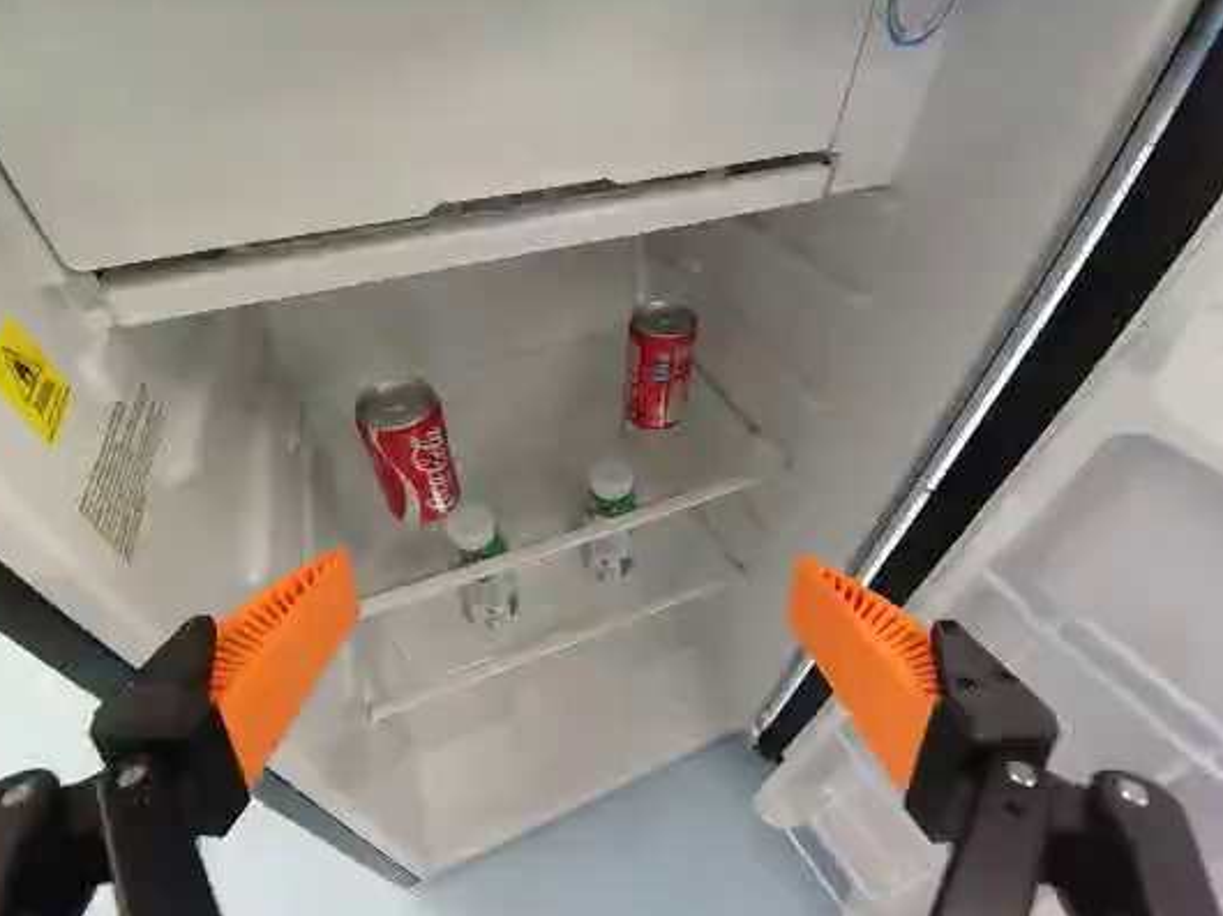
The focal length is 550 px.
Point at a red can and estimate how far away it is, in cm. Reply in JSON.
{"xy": [402, 421], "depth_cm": 37.0}
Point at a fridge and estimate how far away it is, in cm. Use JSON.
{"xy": [206, 153], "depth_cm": 17.9}
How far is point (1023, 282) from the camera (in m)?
0.27
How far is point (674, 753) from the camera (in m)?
0.67
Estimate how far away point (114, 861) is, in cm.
8.7
